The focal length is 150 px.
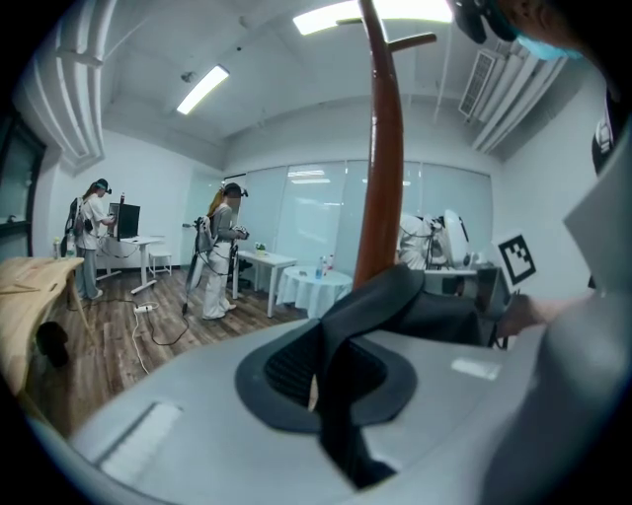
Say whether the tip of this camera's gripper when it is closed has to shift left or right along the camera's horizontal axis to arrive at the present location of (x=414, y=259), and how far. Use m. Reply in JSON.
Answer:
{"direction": "right", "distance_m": 0.648}

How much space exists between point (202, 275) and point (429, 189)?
4491 mm

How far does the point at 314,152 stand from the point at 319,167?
1.117 ft

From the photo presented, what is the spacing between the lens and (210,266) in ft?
4.884

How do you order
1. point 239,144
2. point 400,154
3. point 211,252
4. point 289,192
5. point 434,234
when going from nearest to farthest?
point 400,154, point 434,234, point 211,252, point 289,192, point 239,144

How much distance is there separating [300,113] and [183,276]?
418.2 centimetres

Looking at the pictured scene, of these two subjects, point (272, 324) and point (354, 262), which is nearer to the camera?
point (272, 324)

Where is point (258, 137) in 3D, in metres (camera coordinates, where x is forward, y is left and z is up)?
(2.933, 1.420, 2.650)

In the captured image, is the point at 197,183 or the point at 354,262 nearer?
the point at 354,262

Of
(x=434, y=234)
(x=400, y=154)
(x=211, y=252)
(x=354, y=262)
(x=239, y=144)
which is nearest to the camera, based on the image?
(x=400, y=154)

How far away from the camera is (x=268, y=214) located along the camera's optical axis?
2.742 m

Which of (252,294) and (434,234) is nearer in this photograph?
(434,234)

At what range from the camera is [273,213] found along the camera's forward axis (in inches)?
106.19

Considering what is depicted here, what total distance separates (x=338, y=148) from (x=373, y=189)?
2700mm

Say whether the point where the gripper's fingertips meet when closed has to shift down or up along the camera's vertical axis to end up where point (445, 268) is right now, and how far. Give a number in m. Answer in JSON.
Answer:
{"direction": "down", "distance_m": 0.076}

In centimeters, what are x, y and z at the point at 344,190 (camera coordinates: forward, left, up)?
(219.3, -40.6, 88.9)

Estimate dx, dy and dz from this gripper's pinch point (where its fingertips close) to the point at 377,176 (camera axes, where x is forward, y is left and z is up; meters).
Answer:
(0.001, -0.041, 0.113)

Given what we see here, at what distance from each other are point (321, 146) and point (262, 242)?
6.846 ft

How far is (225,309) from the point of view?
5.681 ft

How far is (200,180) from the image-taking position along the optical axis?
2.908 m

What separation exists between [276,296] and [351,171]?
2268mm

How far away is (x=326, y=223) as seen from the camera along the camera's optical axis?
2285mm

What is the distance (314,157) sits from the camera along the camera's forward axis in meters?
2.391

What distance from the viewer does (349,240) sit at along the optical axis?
2.149 metres

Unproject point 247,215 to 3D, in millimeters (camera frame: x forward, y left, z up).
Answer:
(2978, 1507, 705)

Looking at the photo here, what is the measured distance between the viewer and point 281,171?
8.727 feet

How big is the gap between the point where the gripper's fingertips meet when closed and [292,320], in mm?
2059
